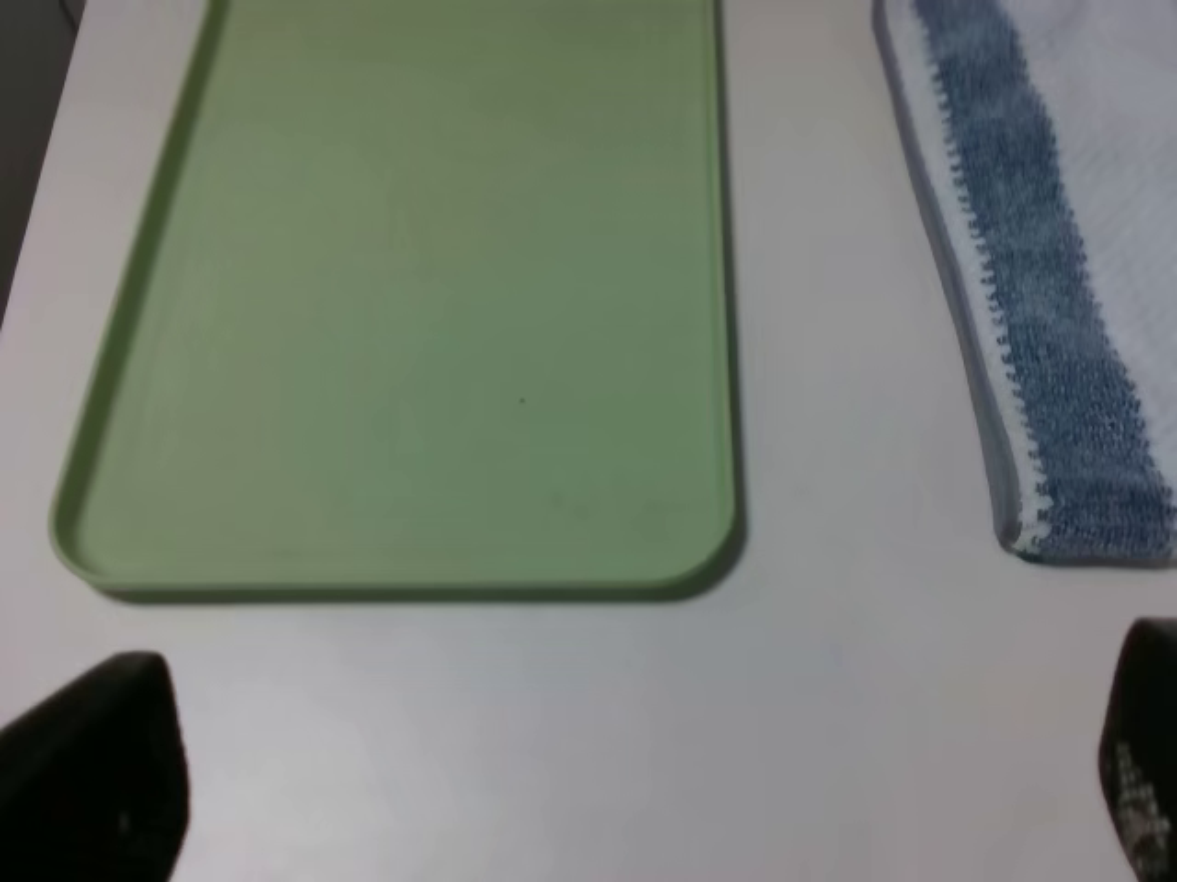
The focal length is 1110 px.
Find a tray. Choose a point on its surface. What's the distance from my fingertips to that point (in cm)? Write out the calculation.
Where the fingertips would meet: at (628, 719), depth ≈ 12.4 cm
Tray: at (403, 294), depth ≈ 47.9 cm
Ahead = object depth - fingertip depth = 47.9 - 12.4 = 35.5 cm
Right of the fingertips ≈ -8.7 cm
Down from the fingertips ≈ -9.6 cm
Distance = √(ahead² + right² + down²) = √(35.5² + (-8.7)² + (-9.6)²) = 37.8 cm
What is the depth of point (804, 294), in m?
0.474
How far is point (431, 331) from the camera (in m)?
0.468
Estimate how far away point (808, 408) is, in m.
0.443
